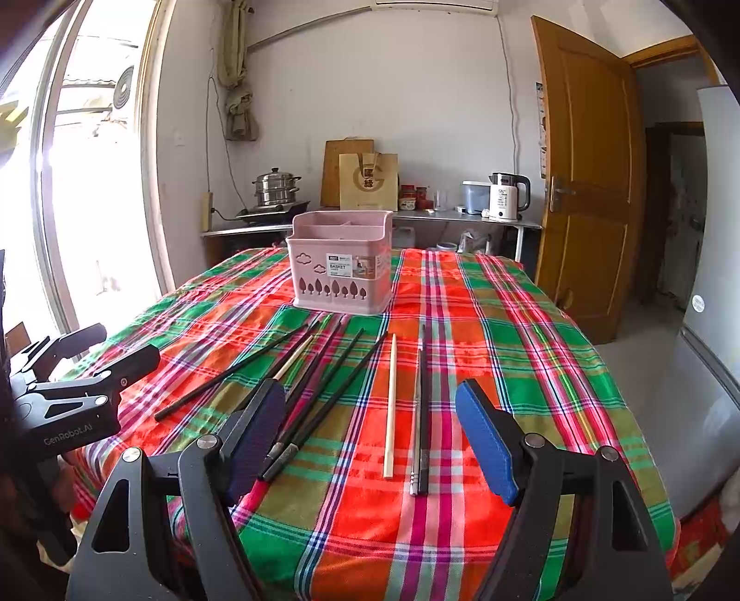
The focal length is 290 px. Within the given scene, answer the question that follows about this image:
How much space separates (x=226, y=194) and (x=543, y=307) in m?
1.833

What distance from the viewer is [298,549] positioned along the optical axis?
12.5cm

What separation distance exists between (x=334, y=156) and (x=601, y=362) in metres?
1.728

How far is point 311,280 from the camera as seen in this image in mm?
419

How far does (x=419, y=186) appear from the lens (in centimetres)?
159.8

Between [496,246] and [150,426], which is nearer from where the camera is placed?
[150,426]

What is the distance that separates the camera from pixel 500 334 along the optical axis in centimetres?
34.2

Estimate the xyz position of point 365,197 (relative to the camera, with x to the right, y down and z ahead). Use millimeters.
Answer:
(-14, -600, 1434)

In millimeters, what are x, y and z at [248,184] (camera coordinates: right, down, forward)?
(-831, -881, 1726)

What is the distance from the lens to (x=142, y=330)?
0.374 meters

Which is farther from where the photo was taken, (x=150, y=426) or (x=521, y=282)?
(x=521, y=282)

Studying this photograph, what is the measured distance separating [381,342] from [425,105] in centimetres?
167.9

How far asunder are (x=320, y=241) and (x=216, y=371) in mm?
220

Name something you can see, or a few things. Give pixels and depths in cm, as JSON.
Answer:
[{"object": "plaid tablecloth", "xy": [509, 352], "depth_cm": 30.9}, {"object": "pink utensil basket", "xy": [341, 273], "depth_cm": 39.8}]

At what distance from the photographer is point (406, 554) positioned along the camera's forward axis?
0.123m

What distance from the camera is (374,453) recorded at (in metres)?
0.201

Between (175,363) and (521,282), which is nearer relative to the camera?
(175,363)

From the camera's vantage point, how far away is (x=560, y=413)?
0.700ft
